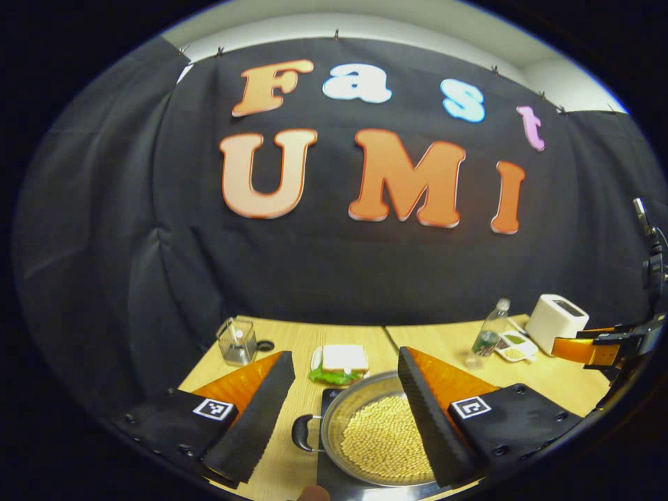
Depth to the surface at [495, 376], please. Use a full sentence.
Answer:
The range from the camera to the surface at [495, 376] is 35.2 centimetres.
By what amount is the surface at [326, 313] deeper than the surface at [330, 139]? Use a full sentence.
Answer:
Measured from the camera, the surface at [326, 313] sits behind the surface at [330, 139] by 11.9 centimetres.
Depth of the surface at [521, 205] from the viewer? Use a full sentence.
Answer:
The photo places the surface at [521, 205] at a depth of 59.5 centimetres.
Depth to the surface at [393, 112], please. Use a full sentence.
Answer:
The z-distance from the camera to the surface at [393, 112] is 54.0 centimetres.
